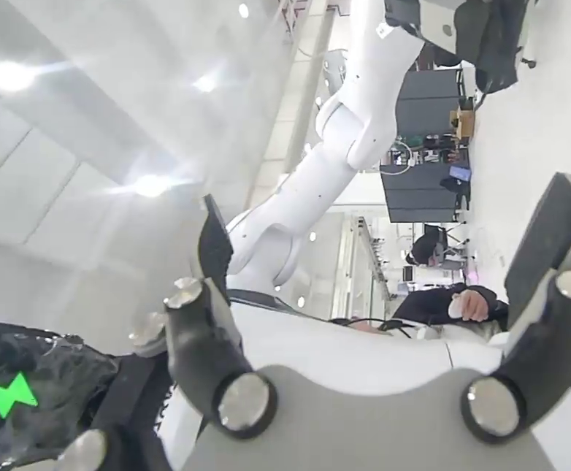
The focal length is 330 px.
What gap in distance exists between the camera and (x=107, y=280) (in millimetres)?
5369

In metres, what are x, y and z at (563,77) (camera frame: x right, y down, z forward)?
(1.661, -0.934, 1.478)

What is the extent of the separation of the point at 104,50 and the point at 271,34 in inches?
140.21

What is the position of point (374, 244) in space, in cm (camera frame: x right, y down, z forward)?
(195.9, 16.8, 701.8)

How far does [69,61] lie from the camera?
4.354m

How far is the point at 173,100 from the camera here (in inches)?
207.79

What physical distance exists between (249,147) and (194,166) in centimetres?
134.9

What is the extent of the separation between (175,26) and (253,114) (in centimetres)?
204.8

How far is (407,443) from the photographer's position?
5.6 centimetres

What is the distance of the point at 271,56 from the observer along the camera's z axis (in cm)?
681.6

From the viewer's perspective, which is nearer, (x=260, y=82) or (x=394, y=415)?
(x=394, y=415)

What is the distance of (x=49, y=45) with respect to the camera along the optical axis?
4.193 m

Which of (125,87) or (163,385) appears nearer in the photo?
(163,385)

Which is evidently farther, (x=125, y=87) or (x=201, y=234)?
(x=125, y=87)

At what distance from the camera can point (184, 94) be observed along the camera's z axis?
5.397m

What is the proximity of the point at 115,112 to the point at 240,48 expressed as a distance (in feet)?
8.666

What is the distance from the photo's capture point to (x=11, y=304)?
466.1 cm

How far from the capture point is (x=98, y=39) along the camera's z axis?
4392 mm

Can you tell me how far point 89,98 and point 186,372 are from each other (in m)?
5.414

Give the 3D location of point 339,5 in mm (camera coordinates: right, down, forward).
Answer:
(1193, -5509, 6871)

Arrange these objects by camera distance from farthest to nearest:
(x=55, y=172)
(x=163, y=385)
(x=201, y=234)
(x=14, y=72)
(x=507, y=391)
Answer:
(x=55, y=172) → (x=14, y=72) → (x=201, y=234) → (x=163, y=385) → (x=507, y=391)

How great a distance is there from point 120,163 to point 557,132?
17.153ft

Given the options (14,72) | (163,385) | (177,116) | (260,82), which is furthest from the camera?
(260,82)
